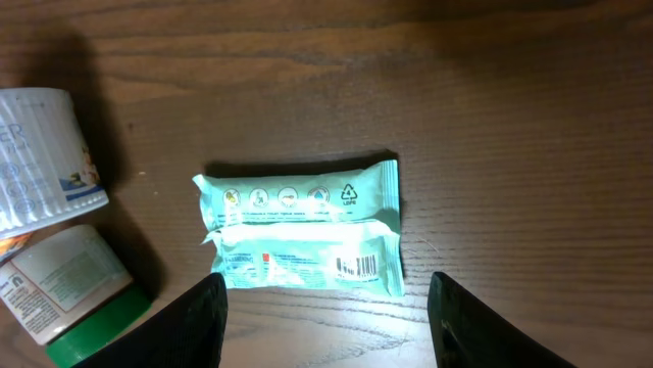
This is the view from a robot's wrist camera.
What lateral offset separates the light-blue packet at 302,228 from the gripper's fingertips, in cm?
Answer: Left 1.3 cm
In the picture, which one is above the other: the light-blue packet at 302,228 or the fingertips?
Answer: The light-blue packet at 302,228
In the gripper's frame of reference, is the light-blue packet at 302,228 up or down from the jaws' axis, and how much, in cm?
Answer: Down 3.8 cm
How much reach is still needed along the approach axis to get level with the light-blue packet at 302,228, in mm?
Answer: 101 mm
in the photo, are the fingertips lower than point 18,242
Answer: Yes
